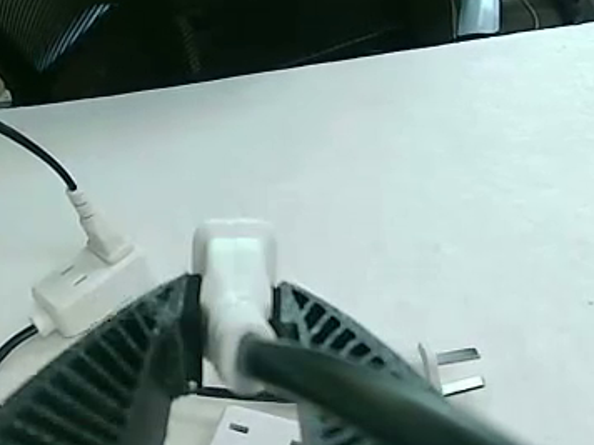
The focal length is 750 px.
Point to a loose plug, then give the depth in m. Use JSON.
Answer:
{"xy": [434, 367], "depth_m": 0.262}

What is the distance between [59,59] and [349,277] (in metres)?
0.475

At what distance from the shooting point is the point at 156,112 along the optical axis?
473 mm

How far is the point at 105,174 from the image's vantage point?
16.86 inches

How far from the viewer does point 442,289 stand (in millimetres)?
316

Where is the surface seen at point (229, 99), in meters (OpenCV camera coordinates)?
(-0.043, -0.078, 0.469)

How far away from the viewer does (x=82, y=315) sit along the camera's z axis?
330 mm

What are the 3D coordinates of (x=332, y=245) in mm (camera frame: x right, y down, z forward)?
(16, 11, 348)

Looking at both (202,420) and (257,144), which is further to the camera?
(257,144)

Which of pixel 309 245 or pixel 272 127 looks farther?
pixel 272 127

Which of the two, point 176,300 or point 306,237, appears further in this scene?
point 306,237

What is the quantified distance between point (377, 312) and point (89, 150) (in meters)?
0.227

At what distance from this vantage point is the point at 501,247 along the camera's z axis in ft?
1.079

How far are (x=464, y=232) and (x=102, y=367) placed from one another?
0.253 metres

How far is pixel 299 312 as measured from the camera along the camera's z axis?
122mm

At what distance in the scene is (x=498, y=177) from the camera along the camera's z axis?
0.364 metres

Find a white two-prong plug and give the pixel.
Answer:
(231, 272)

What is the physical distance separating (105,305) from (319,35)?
0.381m

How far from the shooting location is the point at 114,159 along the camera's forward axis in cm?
44.0
